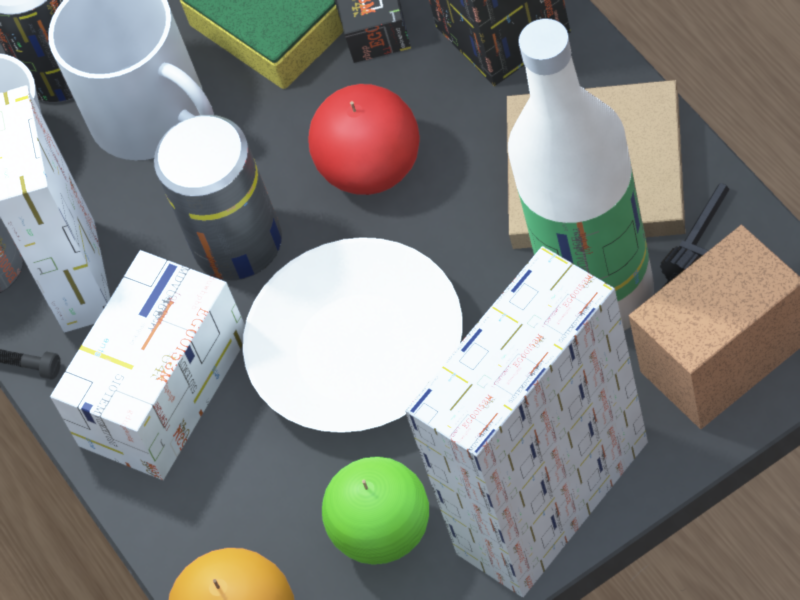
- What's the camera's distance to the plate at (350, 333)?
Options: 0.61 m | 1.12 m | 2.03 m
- 2.03 m
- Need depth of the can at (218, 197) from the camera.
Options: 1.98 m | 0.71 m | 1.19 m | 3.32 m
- 1.98 m
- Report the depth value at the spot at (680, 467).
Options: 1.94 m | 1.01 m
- 1.94 m
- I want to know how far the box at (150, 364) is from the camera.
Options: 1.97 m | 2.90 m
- 1.97 m
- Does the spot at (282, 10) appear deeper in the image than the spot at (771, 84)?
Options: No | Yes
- No
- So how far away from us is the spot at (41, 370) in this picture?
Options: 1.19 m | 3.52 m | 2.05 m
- 2.05 m
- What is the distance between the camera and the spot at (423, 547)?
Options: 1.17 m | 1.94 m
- 1.94 m
